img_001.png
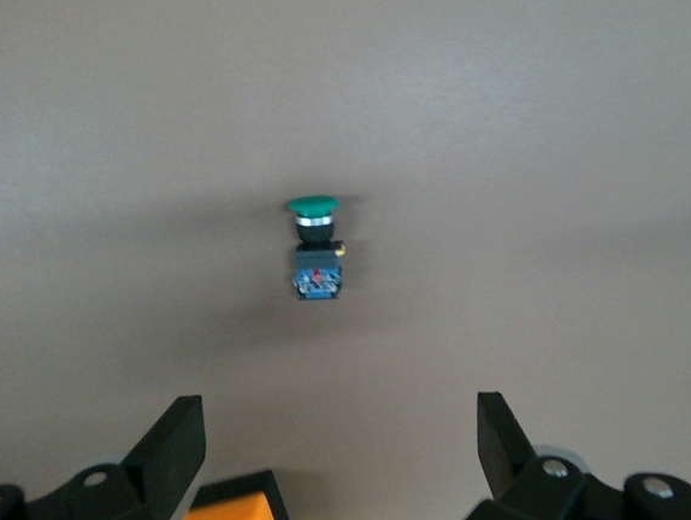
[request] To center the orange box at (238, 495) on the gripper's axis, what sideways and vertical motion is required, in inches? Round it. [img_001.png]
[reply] 4 in to the left and 8 in down
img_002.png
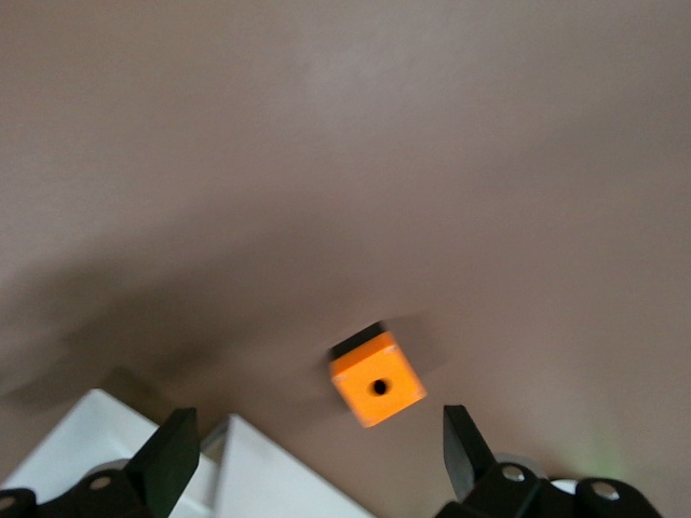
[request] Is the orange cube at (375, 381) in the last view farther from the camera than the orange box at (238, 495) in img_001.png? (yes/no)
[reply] yes
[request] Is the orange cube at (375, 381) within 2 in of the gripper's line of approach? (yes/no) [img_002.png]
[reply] no
